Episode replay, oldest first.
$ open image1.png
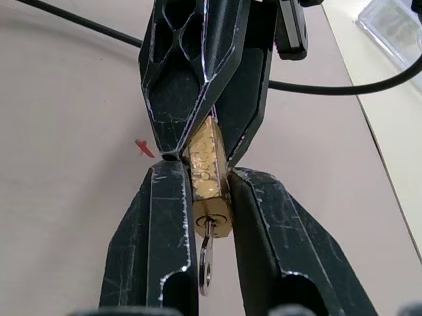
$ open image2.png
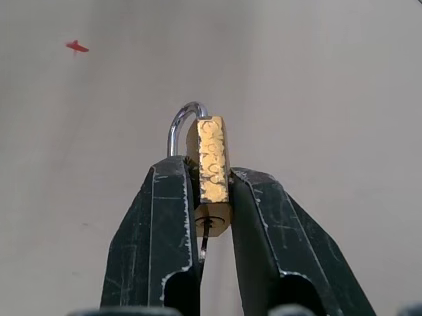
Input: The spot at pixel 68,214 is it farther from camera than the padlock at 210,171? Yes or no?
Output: yes
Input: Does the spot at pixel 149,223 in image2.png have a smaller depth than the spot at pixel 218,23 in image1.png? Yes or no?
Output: yes
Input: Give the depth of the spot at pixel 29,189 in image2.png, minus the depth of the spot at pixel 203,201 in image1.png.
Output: 8.4 centimeters
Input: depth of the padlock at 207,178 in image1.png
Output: 9.4 centimeters
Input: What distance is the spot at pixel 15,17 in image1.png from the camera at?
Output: 22.1 centimeters
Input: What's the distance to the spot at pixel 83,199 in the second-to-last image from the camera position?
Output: 18.7 centimeters
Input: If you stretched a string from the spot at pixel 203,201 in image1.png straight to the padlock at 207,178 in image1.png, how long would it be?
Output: 0.6 centimeters
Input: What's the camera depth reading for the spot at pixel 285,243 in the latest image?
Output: 6.8 centimeters
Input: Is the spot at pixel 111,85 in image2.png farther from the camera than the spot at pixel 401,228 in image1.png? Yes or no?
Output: no
